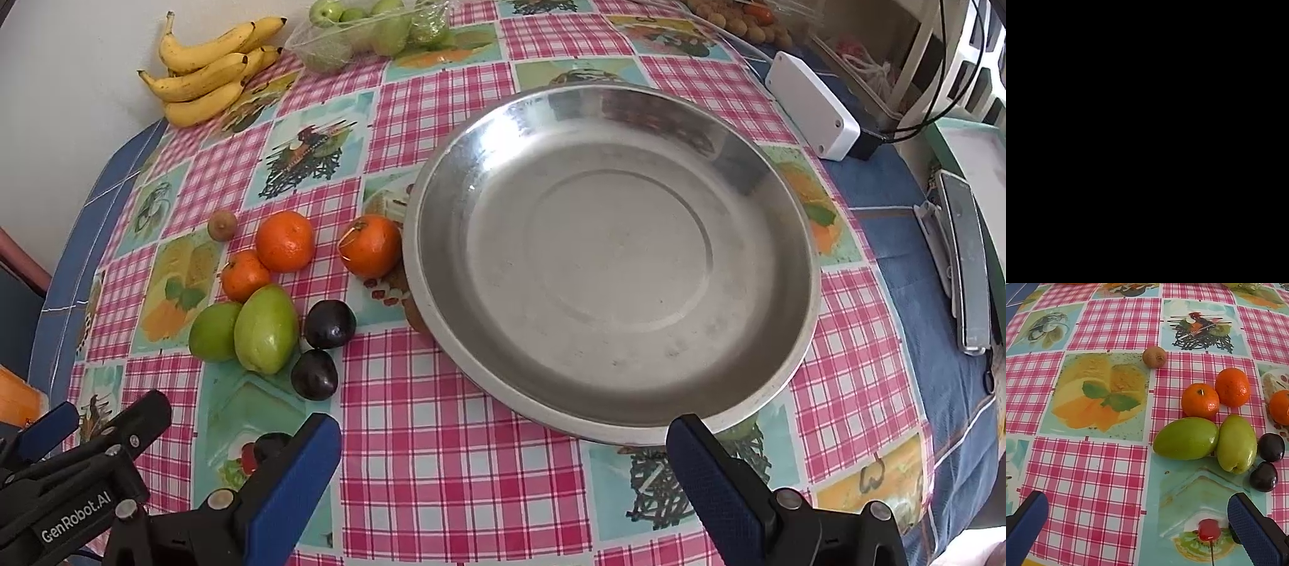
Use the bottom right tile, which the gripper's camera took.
What's the distance from my viewpoint to the brown kiwi at (1154, 356)?
The brown kiwi at (1154, 356) sits about 221 mm away.

Can you tell whether the brown kiwi at (1154, 356) is broader than 50 mm?
Nope

Estimate the distance from the camera to the tabletop at (1080, 470).
About 196 mm.

